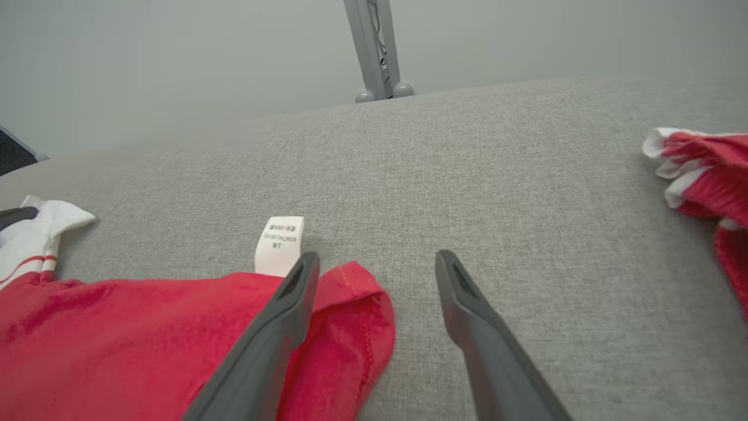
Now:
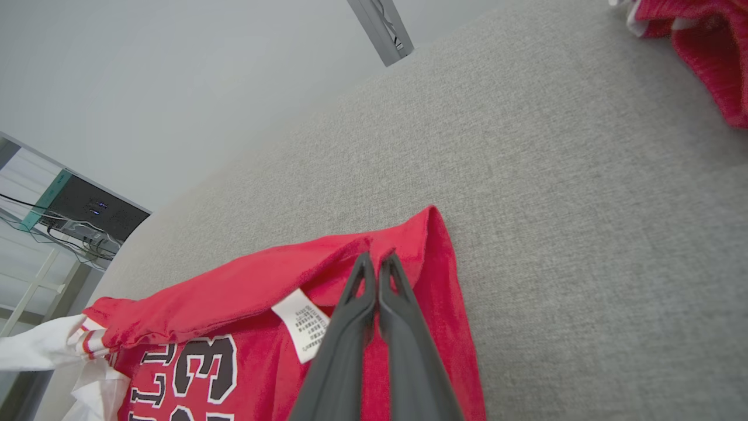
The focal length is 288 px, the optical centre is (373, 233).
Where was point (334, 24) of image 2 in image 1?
[322, 23]
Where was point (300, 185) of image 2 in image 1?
[220, 230]
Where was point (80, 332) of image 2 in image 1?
out of view
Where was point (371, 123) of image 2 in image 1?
[338, 178]
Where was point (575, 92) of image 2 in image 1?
[596, 253]
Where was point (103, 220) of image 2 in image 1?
out of view
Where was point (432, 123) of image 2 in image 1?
[415, 217]
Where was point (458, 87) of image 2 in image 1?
[454, 178]
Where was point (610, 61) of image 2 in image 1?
[637, 226]
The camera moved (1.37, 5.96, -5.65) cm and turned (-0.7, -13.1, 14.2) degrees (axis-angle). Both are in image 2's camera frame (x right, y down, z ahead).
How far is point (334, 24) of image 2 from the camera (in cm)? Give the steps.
In image 1: (322, 23)
Lens distortion: small
With the camera's turn undone = (322, 23) rotated by (0.7, 13.1, -14.2) degrees = (339, 35)
Disparity in y = 35 - 24 = 11 px
Pixels from centre = 35 - 233 = -198 px
Depth = (focal length × move down - pixels from centre × move ahead) / disparity = (288 × 5.96 - (-198) × (-5.65)) / 11 = (1716.48 - 1118.7) / 11 = 597.78 / 11 = 54.3 cm
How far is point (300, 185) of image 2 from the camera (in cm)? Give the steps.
In image 1: (220, 230)
Lens distortion: small
With the camera's turn undone = (220, 230) rotated by (0.7, 13.1, -14.2) degrees = (299, 254)
Disparity in y = 254 - 185 = 69 px
Pixels from centre = 254 - 233 = 21 px
Depth = (focal length × move down - pixels from centre × move ahead) / disparity = (288 × 5.96 - 21 × (-5.65)) / 69 = (1716.48 - (-118.65)) / 69 = 1835.13 / 69 = 26.6 cm
